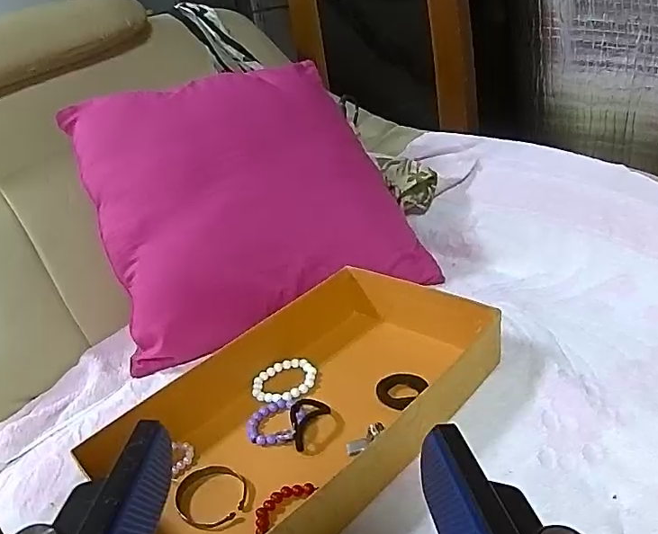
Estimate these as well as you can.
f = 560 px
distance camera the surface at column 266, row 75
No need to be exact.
~76 cm
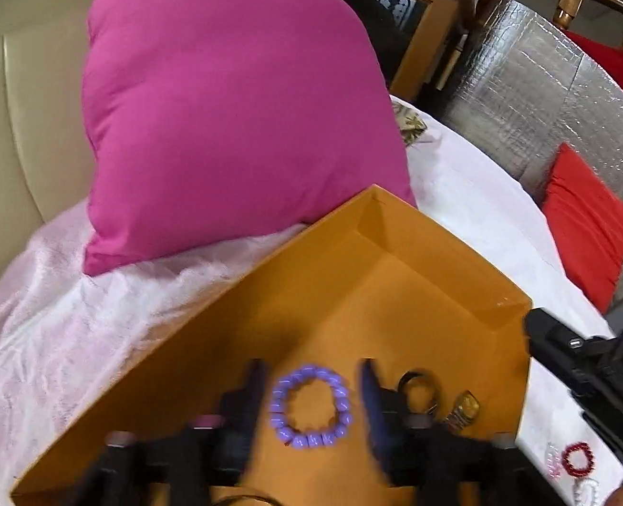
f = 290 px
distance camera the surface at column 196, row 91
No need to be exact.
~17 cm
